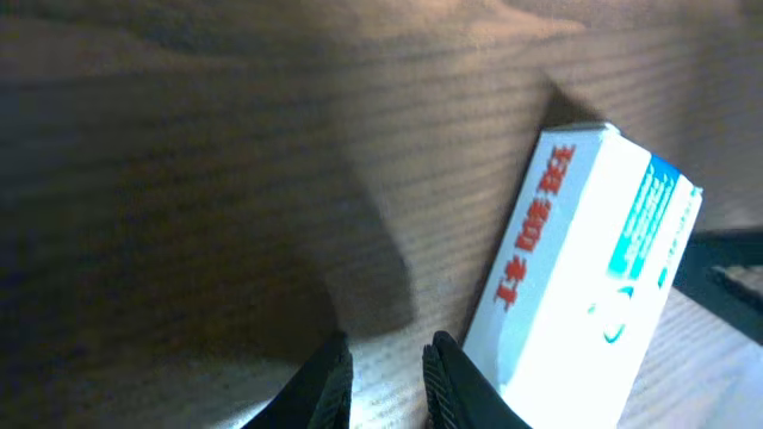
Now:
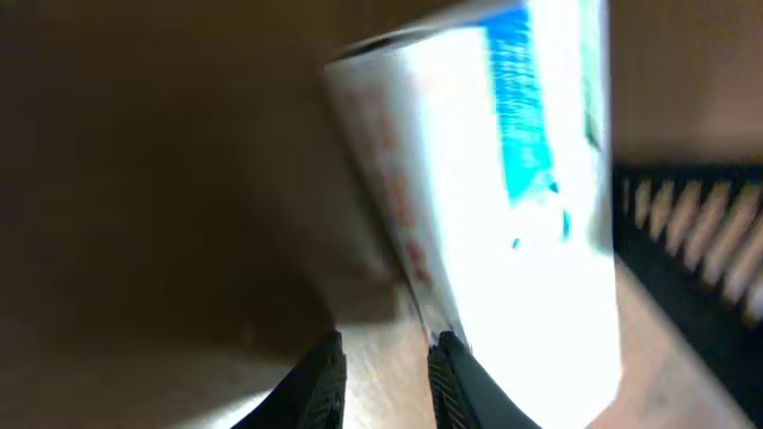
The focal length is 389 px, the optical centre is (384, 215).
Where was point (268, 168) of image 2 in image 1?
[367, 272]
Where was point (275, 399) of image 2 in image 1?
on the gripper
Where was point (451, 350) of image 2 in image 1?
on the gripper
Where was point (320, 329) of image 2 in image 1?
on the gripper
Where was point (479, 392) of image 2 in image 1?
on the gripper
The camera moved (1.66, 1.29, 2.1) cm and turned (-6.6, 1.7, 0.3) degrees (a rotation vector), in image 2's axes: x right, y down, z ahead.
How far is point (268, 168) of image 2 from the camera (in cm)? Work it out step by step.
In image 1: (367, 272)
Lens distortion: small
Without the rotation = (367, 272) rotated by (6.6, -1.7, -0.3) degrees = (356, 227)
Parallax in x = 356 - 268 = 88 px
Pixels from centre = 356 - 384 = -28 px
Depth = (focal length * move right - pixels from centre * move ahead) / parallax = (389 * 1.66 - (-28) * 2.1) / 88 = (645.74 - (-58.8)) / 88 = 704.54 / 88 = 8.0 cm
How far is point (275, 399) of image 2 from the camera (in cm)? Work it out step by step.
In image 1: it moves with the camera, so can't triangulate
Depth by eye: about 6.2 cm
